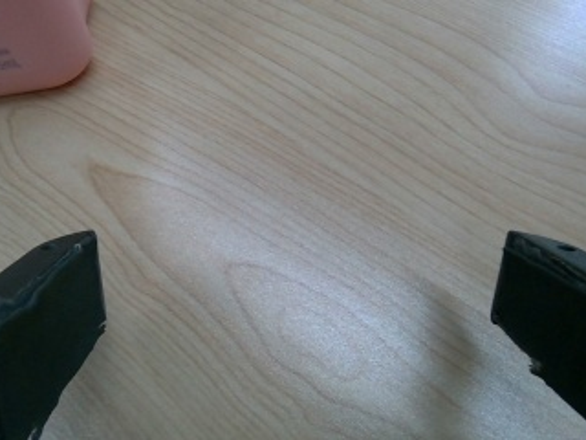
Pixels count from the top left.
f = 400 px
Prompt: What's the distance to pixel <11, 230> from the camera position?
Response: approx. 0.113 m

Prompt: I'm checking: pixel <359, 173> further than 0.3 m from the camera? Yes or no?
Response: no

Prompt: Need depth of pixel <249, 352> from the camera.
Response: approx. 0.102 m

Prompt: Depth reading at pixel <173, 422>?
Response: approx. 0.093 m

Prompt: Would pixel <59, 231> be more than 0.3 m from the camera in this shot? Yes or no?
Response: no

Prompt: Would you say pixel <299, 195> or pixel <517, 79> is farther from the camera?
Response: pixel <517, 79>

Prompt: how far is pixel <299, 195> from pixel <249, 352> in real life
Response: approx. 0.049 m

